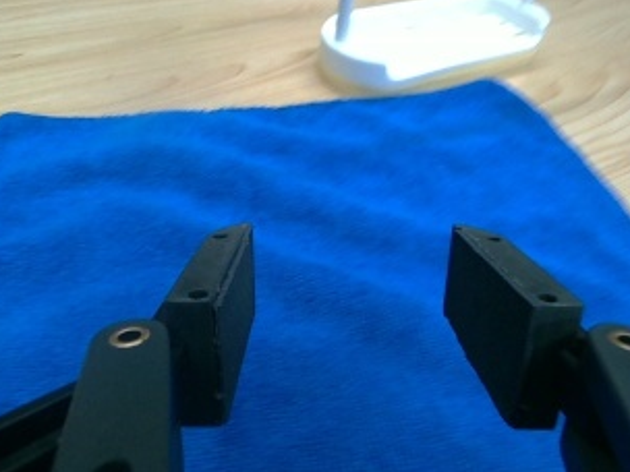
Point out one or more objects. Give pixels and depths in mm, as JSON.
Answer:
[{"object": "cloth", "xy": [326, 181], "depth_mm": 212}]

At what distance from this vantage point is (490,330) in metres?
0.09

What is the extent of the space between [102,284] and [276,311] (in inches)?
2.57

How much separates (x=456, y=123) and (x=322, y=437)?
0.594 ft

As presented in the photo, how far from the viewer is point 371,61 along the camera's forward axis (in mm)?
250

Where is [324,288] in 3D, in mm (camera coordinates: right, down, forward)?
(3, 20, 173)

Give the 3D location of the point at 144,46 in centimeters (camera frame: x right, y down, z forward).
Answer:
(-10.9, -12.1, 28.4)

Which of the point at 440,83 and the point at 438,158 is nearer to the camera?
the point at 438,158

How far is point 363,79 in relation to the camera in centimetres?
25.6

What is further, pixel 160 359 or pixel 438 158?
pixel 438 158

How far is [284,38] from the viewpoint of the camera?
0.31 metres

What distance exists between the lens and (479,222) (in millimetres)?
204

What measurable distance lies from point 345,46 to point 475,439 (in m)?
0.21

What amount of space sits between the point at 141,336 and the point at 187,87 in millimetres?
220

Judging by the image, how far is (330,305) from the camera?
169 mm

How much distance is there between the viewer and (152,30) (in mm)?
299

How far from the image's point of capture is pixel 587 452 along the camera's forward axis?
0.06 m

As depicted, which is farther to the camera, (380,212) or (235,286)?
(380,212)
